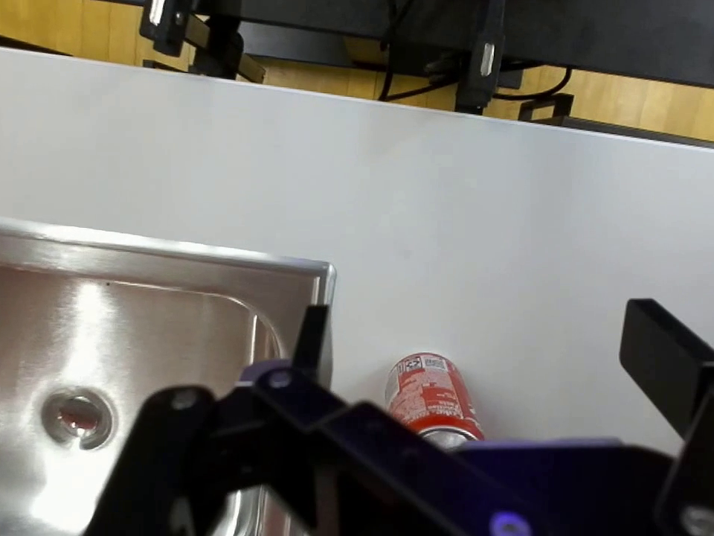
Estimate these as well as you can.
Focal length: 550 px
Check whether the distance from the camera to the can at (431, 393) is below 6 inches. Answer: nope
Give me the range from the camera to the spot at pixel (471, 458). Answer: 3.6 inches
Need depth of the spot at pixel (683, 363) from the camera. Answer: 5.0 inches
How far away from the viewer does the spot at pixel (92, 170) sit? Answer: 15.2 inches
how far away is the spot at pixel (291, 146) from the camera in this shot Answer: 14.8 inches
